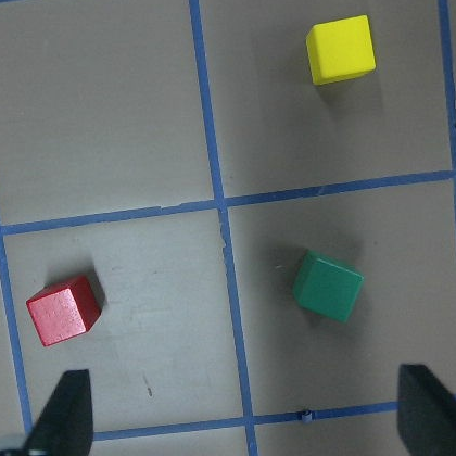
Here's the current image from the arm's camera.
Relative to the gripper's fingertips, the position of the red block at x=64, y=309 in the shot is higher.
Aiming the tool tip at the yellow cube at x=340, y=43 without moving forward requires 11.0 cm to the right and 16.1 cm up.
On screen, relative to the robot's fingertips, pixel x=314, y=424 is lower.
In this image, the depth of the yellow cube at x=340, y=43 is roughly 45.3 cm.
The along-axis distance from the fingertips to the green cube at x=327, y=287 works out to 30.7 cm.
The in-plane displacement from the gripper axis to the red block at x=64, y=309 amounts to 14.7 cm to the left and 8.8 cm down.
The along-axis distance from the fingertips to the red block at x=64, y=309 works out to 31.7 cm.
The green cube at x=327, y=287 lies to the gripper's right.
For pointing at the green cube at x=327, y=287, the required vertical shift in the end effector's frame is down.
